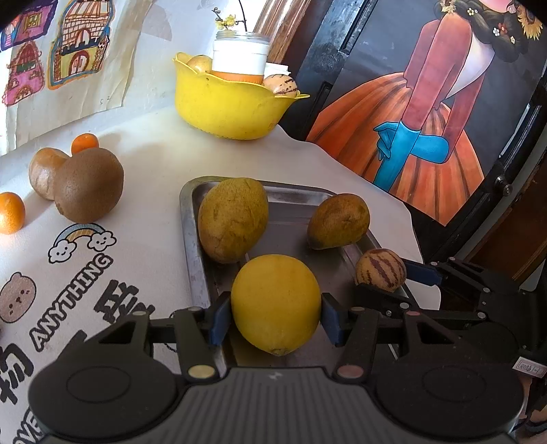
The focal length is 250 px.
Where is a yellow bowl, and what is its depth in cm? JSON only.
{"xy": [230, 110], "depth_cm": 30.1}
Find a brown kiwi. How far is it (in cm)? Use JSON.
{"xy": [88, 187], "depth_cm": 14.1}
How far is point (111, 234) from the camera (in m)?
0.169
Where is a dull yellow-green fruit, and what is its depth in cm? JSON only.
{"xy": [276, 295], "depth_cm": 12.6}
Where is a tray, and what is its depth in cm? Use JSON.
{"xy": [293, 204], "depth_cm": 29.2}
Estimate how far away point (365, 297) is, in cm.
19.0
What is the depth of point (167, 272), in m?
0.170
